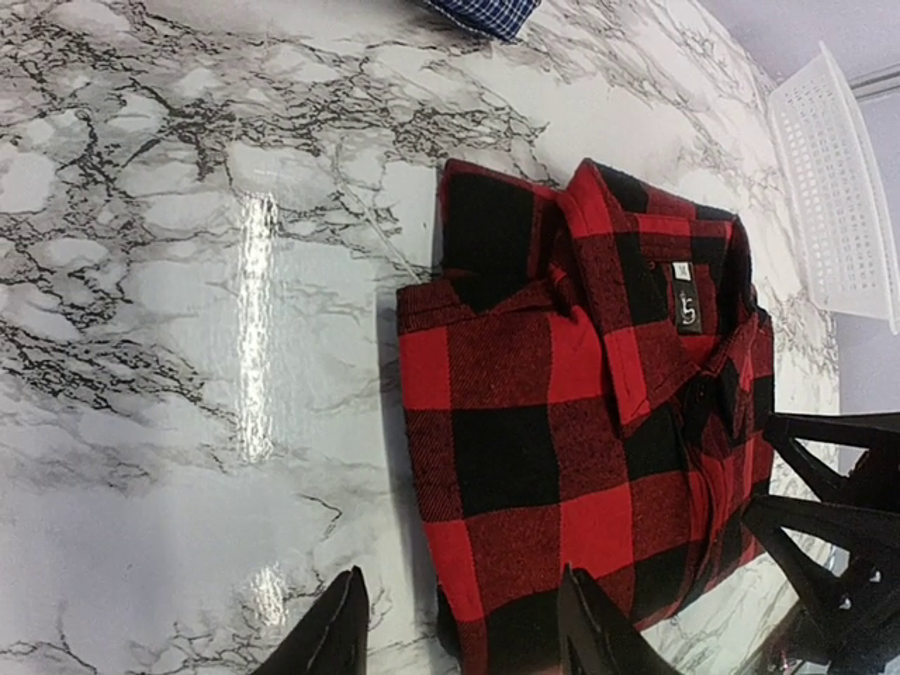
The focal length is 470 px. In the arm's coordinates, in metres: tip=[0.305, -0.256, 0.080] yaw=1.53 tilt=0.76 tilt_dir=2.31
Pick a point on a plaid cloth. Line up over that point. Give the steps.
Plaid cloth: at (501, 20)
Going straight down, the gripper lands at: (346, 516)
Error right in the image ≈ 0.056 m
Error up in the image ≈ 0.205 m
Image right, in the arm's axes = (cos(yaw), sin(yaw)) = (cos(1.53), sin(1.53)) = (0.041, 0.999)
Image up, in the arm's axes = (-sin(yaw), cos(yaw)) = (-0.999, 0.041)
Move = error right · image right + error up · image up = 0.056 · (0.041, 0.999) + 0.205 · (-0.999, 0.041) = (-0.202, 0.064) m
Target = tip + move = (0.305, -0.256) + (-0.202, 0.064) = (0.103, -0.192) m
Length of the move = √((-0.202)² + 0.064²) = 0.212 m
Lined up already (within 0.02 m)? 0.212 ≥ 0.02, so no
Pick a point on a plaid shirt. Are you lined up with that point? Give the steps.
Plaid shirt: at (585, 432)
Going straight down, the gripper lands at: (346, 516)
Error right in the image ≈ 0.083 m
Error up in the image ≈ 0.025 m
Image right, in the arm's axes = (cos(yaw), sin(yaw)) = (cos(1.53), sin(1.53)) = (0.041, 0.999)
Image up, in the arm's axes = (-sin(yaw), cos(yaw)) = (-0.999, 0.041)
Move = error right · image right + error up · image up = 0.083 · (0.041, 0.999) + 0.025 · (-0.999, 0.041) = (-0.022, 0.084) m
Target = tip + move = (0.305, -0.256) + (-0.022, 0.084) = (0.283, -0.172) m
Length of the move = √((-0.022)² + 0.084²) = 0.087 m
Lined up (within 0.02 m)? 0.087 ≥ 0.02, so no
